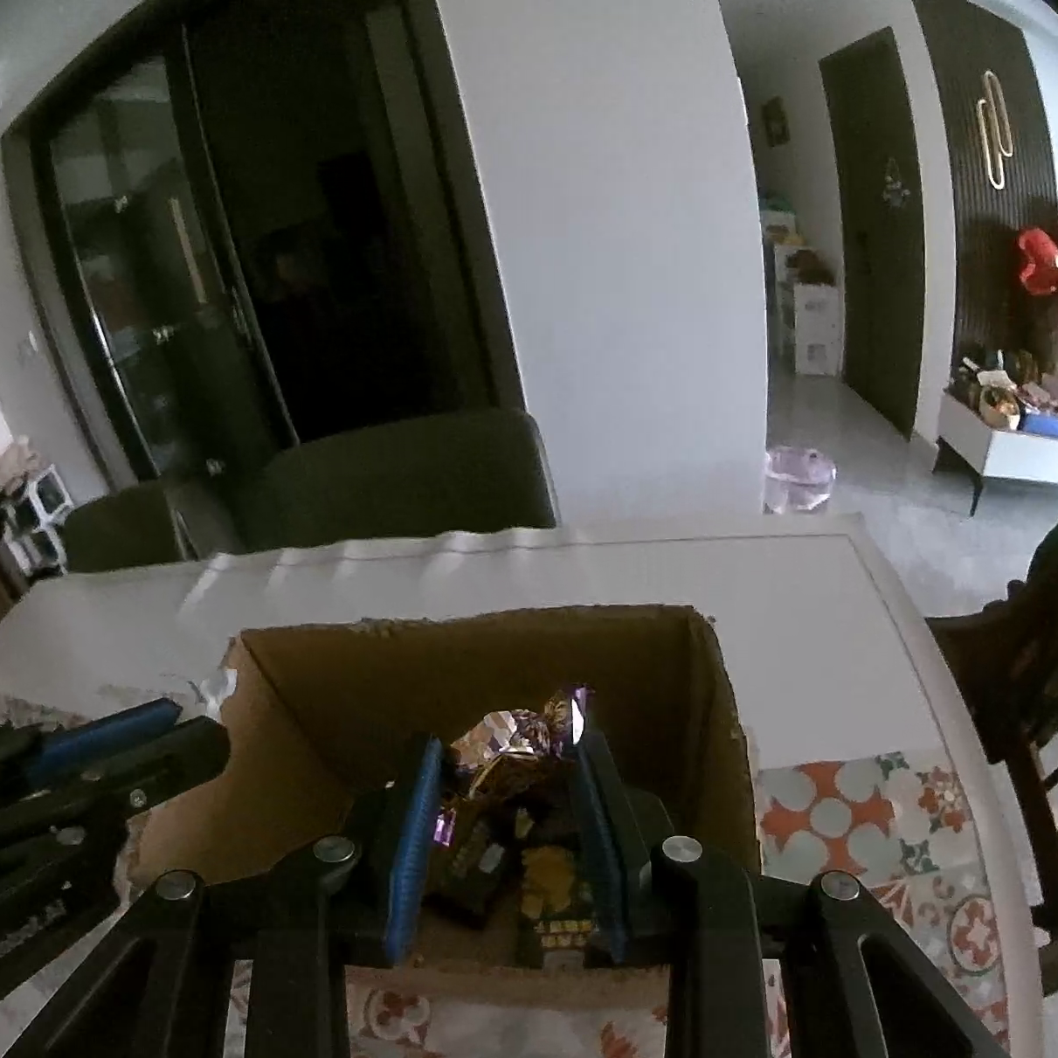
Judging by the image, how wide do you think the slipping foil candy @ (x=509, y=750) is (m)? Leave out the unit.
0.018
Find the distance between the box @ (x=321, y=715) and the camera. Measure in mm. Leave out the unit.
291
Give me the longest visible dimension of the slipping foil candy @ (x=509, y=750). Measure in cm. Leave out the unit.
2.9
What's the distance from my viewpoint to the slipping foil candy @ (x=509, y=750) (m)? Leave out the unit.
0.115
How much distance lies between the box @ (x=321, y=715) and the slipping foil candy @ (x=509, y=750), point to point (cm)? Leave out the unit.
20.8
